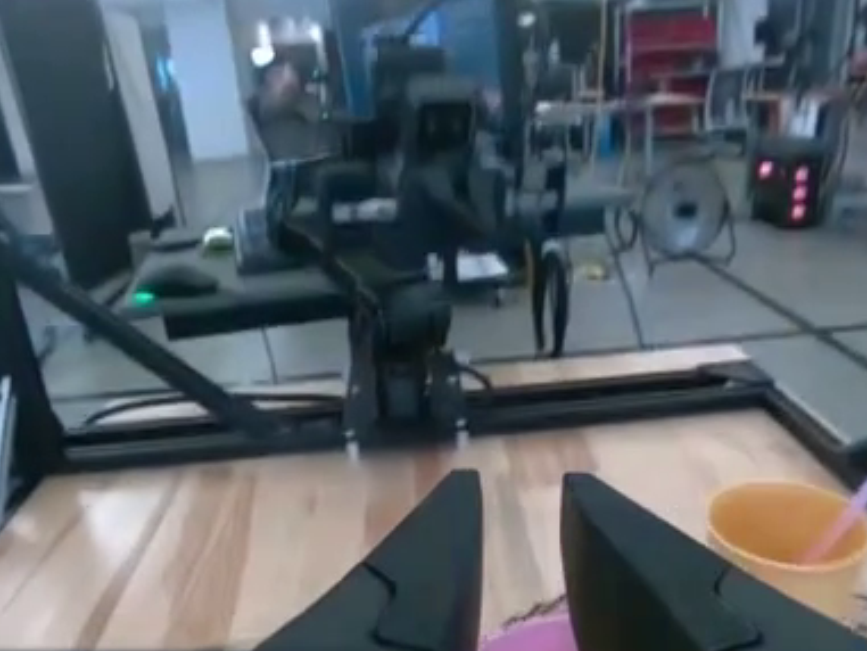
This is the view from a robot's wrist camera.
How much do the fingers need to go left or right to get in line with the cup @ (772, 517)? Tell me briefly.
Something like 16.6 cm right.
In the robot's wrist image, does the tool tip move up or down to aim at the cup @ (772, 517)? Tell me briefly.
Looks like down.
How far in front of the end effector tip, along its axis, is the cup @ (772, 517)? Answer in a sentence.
I'd say 26.1 cm.
